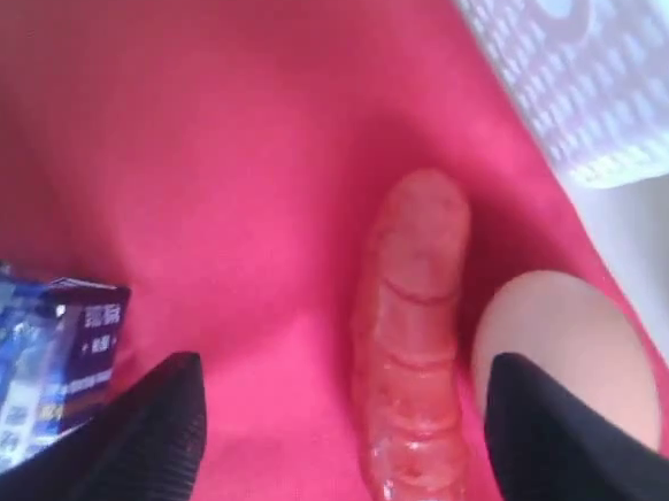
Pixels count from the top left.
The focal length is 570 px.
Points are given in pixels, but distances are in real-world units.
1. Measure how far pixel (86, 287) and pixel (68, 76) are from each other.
7.0 cm.
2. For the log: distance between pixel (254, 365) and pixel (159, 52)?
9.7 cm.
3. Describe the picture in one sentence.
A reddish sausage-shaped item lies beside an egg-like object on a red surface, with a shiny blue printed package on the left, a white textured object at the top right and two dark gripper fingertips at the bottom.
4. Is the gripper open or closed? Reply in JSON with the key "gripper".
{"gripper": "open"}
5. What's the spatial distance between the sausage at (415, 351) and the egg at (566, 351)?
3.5 cm.
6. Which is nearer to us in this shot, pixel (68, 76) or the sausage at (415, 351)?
The sausage at (415, 351).
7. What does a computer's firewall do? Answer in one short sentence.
It filters network traffic to block unwanted connections.
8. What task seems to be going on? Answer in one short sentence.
The gripper seems to be reaching down to pick up the sausage.
